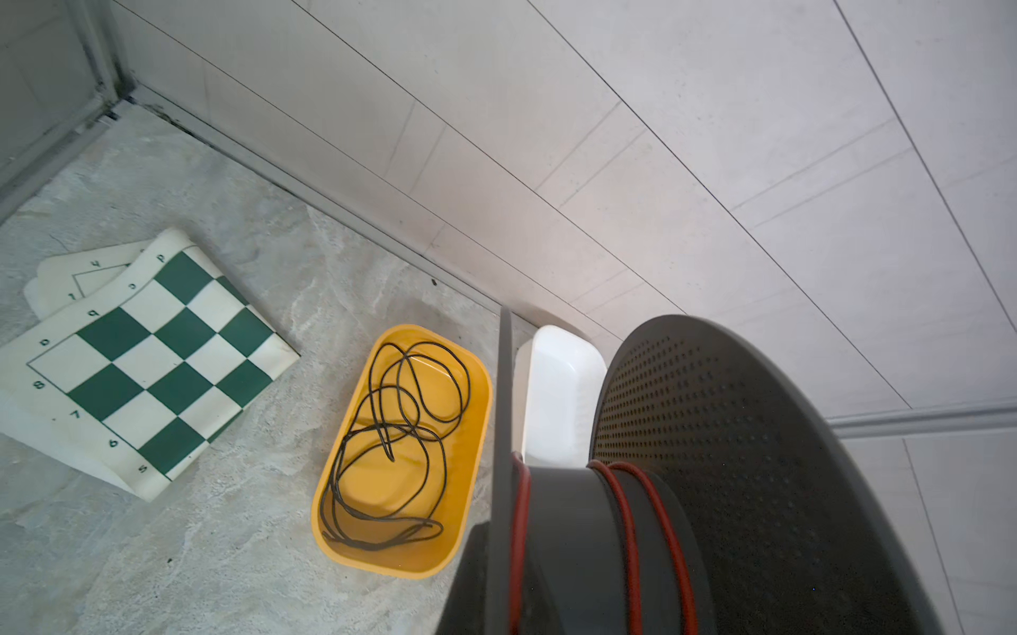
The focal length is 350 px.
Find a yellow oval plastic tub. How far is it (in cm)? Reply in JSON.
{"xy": [379, 483], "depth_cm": 42.2}
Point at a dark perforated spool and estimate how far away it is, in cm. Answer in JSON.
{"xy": [704, 415], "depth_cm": 10.5}
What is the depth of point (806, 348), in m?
0.549
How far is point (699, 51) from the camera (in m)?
0.287
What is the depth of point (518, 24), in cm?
30.0
